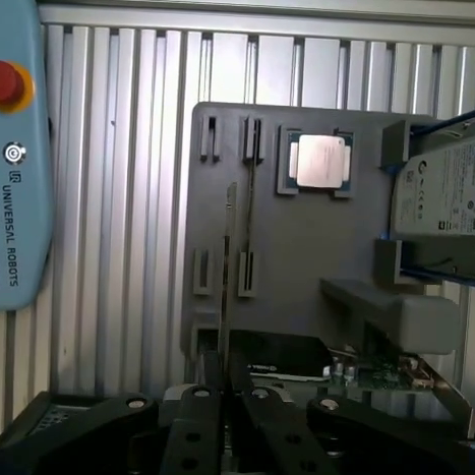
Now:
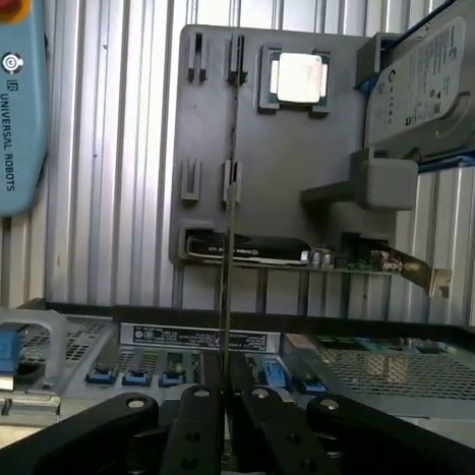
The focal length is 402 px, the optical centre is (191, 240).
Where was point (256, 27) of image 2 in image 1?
[274, 104]
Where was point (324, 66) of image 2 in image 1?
[347, 148]
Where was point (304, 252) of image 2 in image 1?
[326, 368]
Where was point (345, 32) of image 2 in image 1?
[369, 106]
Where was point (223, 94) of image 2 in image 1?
[238, 176]
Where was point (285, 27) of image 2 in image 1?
[304, 102]
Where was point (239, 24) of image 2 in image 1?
[255, 99]
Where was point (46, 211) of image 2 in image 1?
[51, 296]
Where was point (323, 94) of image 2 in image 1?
[346, 178]
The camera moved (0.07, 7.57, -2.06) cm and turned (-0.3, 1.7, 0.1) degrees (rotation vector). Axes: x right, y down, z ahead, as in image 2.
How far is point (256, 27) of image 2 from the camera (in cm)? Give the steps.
Match in image 1: (274, 104)
Lens distortion: small
With the camera's turn undone = (274, 104) rotated by (0.3, -1.7, -0.1) degrees = (262, 102)
Disparity in y = 102 - 27 = 75 px
Pixels from centre = 102 - 240 = -138 px
Depth = (focal length · move down - pixels from centre · move ahead) / disparity = (402 · 7.57 - (-138) · (-2.06)) / 75 = (3043.14 - 284.28) / 75 = 2758.86 / 75 = 36.8 cm
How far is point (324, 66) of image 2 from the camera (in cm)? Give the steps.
Match in image 1: (347, 148)
Lens distortion: small
With the camera's turn undone = (347, 148) rotated by (0.3, -1.7, -0.1) degrees = (333, 147)
Disparity in y = 147 - 66 = 81 px
Pixels from centre = 147 - 240 = -93 px
Depth = (focal length · move down - pixels from centre · move ahead) / disparity = (402 · 7.57 - (-93) · (-2.06)) / 81 = (3043.14 - 191.58) / 81 = 2851.56 / 81 = 35.2 cm
